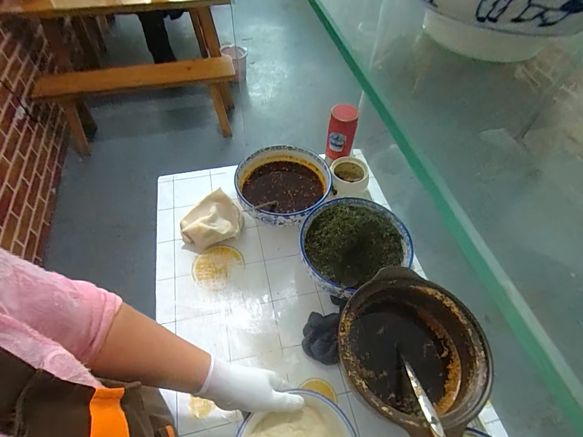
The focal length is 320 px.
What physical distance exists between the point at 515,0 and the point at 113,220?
2026 millimetres

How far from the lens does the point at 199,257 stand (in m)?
0.741

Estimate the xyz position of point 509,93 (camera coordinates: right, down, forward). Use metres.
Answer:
(0.456, -0.260, 0.677)

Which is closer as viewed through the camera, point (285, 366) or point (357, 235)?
point (285, 366)

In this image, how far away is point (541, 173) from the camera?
751 mm

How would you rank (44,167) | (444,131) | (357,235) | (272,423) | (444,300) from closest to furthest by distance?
(272,423) → (444,300) → (357,235) → (444,131) → (44,167)

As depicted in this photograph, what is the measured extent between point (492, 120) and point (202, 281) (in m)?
0.742

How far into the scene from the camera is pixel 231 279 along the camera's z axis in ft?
2.332

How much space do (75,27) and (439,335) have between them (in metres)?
2.469

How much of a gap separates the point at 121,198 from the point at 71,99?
1.977 feet

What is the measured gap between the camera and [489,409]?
577mm

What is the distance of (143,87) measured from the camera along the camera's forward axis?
171.9 cm

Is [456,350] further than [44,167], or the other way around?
[44,167]

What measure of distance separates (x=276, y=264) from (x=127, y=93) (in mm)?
1555

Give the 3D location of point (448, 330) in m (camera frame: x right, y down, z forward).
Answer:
(0.280, 0.200, 0.578)

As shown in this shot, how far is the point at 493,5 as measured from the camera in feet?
0.315

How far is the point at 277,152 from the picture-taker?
83.4 cm

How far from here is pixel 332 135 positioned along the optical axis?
78.9 centimetres

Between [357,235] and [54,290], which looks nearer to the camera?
[54,290]

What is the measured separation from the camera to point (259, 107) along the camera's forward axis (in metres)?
2.368

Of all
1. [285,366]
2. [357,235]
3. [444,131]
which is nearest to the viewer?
[285,366]

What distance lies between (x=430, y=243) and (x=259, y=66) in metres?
1.960

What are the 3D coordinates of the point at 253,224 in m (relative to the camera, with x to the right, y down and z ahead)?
(-0.095, 0.015, 0.804)
